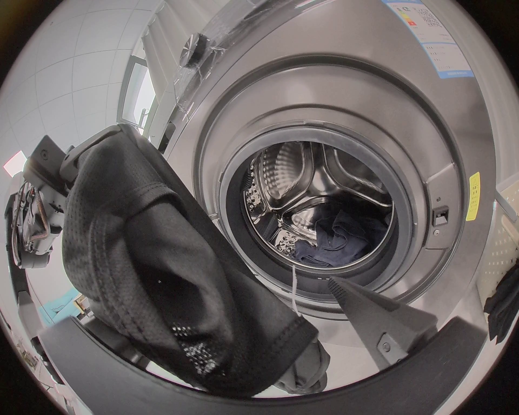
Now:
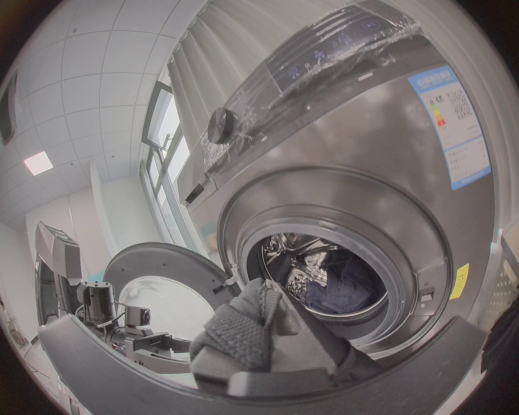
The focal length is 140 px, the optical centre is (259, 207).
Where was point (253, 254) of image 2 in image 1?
[234, 200]
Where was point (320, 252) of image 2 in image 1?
[307, 208]
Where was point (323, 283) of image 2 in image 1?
[313, 241]
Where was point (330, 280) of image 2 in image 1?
[320, 236]
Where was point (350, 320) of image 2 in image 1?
[349, 270]
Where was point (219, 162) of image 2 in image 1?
[191, 86]
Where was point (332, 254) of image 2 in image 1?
[320, 210]
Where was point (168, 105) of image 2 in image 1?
[143, 79]
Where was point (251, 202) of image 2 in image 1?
[226, 124]
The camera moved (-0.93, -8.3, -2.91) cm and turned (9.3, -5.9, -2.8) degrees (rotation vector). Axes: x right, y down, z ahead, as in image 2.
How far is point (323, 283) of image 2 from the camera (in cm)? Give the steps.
Same point in image 1: (313, 241)
Lens distortion: too large to triangulate
Depth by eye ≈ 48.2 cm
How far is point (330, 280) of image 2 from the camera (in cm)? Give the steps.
Same point in image 1: (320, 236)
Lens distortion: too large to triangulate
Depth by eye ≈ 42.9 cm
